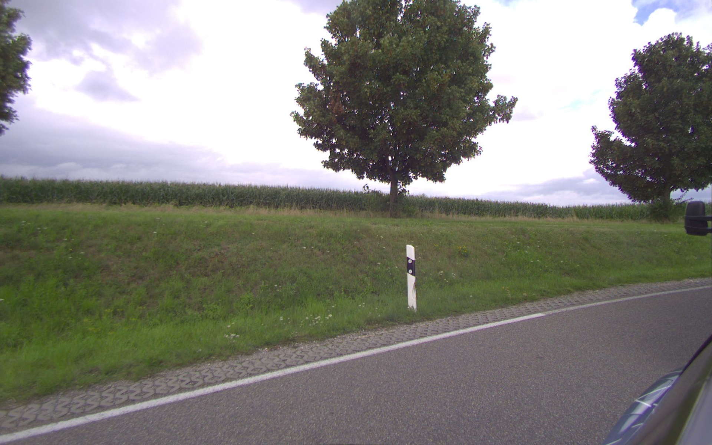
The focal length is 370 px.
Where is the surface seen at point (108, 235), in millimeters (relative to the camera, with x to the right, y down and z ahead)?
(-4315, 294, 6529)

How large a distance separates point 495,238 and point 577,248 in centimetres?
292

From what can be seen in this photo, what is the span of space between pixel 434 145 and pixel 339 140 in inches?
160

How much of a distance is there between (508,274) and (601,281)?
190 centimetres

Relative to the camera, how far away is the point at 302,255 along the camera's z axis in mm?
7824

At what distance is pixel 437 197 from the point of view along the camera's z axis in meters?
31.9

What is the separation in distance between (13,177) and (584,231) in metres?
30.0

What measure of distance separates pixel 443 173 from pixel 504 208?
640 inches

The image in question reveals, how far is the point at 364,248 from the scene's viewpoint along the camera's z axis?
8.60 meters

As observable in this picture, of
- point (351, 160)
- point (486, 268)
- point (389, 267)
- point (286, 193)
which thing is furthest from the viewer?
point (286, 193)

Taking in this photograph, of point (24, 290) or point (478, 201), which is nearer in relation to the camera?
point (24, 290)

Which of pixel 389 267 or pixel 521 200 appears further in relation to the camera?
pixel 521 200

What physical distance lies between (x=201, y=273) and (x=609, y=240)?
40.7 ft

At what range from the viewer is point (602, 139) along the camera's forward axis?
25.7 meters

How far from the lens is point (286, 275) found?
702 centimetres

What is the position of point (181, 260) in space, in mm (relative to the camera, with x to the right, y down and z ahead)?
(-3024, 718, 6562)

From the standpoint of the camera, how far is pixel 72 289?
5342mm

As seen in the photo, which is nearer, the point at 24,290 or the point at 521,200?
the point at 24,290

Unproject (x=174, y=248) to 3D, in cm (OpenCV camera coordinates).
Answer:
(-322, 52, 672)

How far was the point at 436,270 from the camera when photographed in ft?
28.0

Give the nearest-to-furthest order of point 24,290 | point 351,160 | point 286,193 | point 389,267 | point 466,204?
point 24,290, point 389,267, point 351,160, point 286,193, point 466,204

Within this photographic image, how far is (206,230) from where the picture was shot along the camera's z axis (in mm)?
7402

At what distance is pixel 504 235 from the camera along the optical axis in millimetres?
10775
